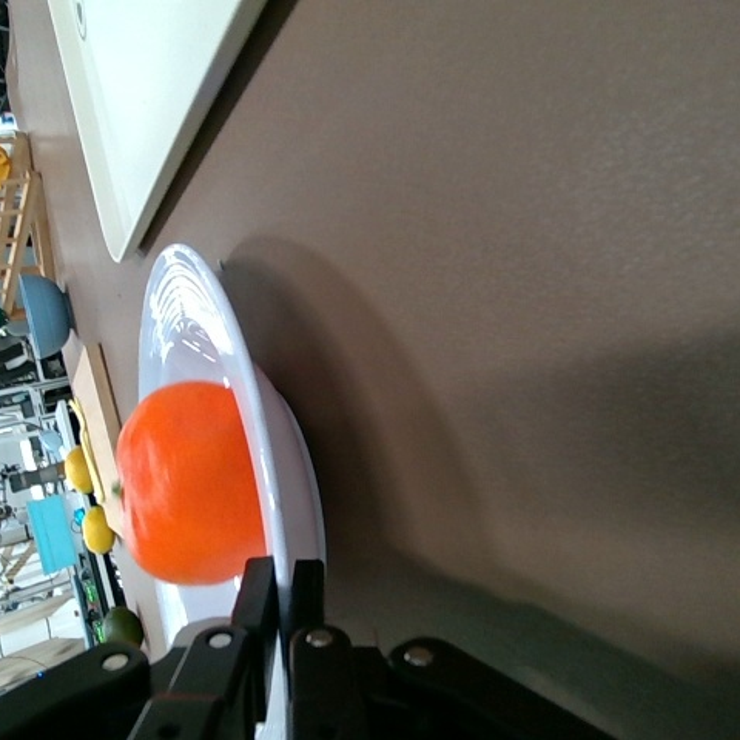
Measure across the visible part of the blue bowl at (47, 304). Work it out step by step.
Real size ≈ 12.1 cm
Edge pixels: (39, 276), (56, 352)
Apparent size = √((56 − 39)² + (352 − 276)²) = 78 px
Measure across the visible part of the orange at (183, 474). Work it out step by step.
Real size ≈ 6.6 cm
Edge pixels: (169, 386), (201, 582)
Apparent size = √((201 − 169)² + (582 − 386)²) = 199 px
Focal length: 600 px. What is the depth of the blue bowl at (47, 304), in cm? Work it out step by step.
Distance = focal length × real size ÷ apparent size = 600 × 12.1 ÷ 78 = 93.1 cm
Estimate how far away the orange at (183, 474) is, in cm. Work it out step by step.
Distance = focal length × real size ÷ apparent size = 600 × 6.6 ÷ 199 = 19.9 cm
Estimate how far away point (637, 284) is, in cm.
9.6
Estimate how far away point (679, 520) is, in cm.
9.8
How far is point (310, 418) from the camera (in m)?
0.218
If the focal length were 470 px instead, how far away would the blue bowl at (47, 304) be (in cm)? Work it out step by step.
Distance = focal length × real size ÷ apparent size = 470 × 12.1 ÷ 78 = 72.9 cm
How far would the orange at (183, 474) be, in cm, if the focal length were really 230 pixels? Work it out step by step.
Distance = focal length × real size ÷ apparent size = 230 × 6.6 ÷ 199 = 7.6 cm
